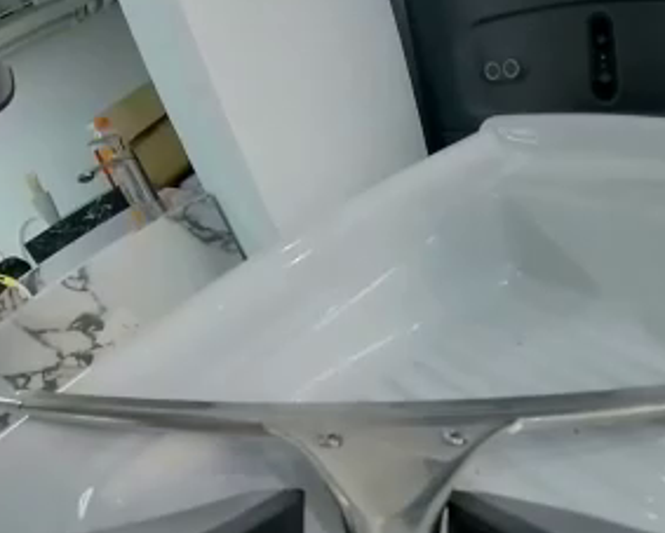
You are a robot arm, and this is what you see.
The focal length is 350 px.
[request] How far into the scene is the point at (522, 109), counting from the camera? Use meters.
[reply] It's about 0.373 meters away.
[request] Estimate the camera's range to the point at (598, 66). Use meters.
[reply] The point at (598, 66) sits about 0.287 meters away.
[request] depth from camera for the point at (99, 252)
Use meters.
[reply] Approximately 0.417 meters.
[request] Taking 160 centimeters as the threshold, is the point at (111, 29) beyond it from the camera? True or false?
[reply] True.
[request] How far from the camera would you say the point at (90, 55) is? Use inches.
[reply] The point at (90, 55) sits about 102.8 inches away.
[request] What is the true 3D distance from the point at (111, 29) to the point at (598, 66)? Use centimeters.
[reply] About 371.6 centimeters.
